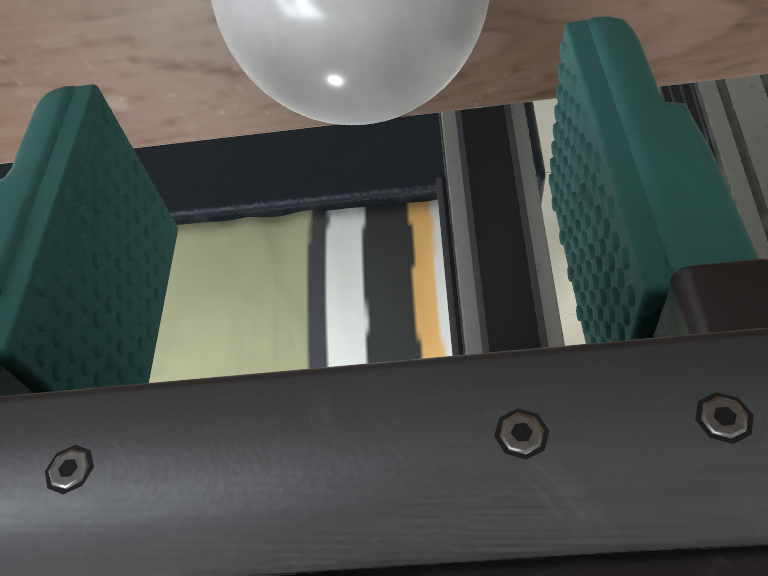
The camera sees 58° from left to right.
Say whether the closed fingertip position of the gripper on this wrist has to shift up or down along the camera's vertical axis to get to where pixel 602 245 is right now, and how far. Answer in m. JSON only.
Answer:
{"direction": "down", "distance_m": 0.022}

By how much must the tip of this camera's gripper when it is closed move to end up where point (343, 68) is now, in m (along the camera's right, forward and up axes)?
(0.000, 0.002, 0.014)

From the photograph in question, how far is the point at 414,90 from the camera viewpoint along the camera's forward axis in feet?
0.460

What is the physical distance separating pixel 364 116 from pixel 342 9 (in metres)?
0.026

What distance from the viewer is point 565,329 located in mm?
2593

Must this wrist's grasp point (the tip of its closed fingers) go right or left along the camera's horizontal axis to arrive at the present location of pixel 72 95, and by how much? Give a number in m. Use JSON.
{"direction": "left", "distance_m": 0.044}

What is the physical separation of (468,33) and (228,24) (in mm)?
47

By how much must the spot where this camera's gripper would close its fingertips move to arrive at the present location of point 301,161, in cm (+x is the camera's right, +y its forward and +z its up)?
(-14.3, 114.2, 20.3)

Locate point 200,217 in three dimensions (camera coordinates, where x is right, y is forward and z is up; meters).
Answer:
(-0.332, 1.261, 0.127)

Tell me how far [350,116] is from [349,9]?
2.5cm

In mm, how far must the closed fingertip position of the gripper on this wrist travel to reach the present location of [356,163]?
1143

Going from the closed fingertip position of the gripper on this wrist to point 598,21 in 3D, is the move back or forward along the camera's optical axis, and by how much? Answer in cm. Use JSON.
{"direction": "back", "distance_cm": 2.1}

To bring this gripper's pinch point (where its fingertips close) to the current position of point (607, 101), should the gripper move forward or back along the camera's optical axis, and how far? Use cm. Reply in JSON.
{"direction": "back", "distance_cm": 3.1}

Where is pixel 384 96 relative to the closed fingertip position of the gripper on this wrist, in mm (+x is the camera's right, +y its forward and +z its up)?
(8, 10, 11)

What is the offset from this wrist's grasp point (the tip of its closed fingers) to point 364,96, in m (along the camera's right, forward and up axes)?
(0.004, 0.009, 0.010)

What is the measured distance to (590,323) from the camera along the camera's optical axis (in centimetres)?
11.2

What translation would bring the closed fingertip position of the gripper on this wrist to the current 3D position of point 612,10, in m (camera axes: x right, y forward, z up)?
(0.090, 0.125, 0.073)

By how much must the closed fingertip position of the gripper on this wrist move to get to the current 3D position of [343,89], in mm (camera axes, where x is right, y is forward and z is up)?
(0, 7, 11)

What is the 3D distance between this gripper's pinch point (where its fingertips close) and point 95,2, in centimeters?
16.1

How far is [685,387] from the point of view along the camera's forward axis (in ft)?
0.209
